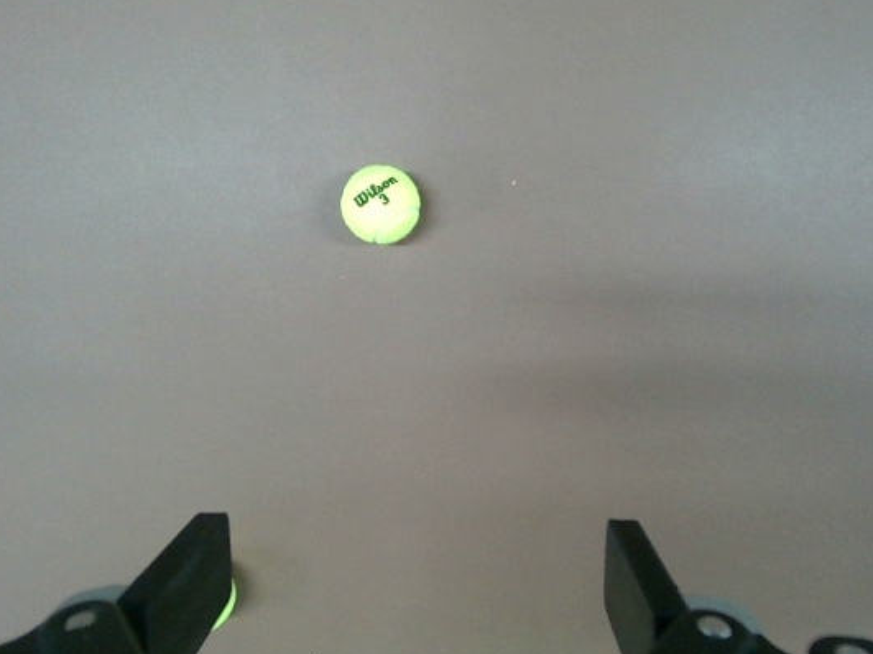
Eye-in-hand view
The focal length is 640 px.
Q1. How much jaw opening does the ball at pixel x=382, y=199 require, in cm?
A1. about 6.7 cm

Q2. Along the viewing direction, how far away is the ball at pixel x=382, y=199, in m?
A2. about 0.534 m

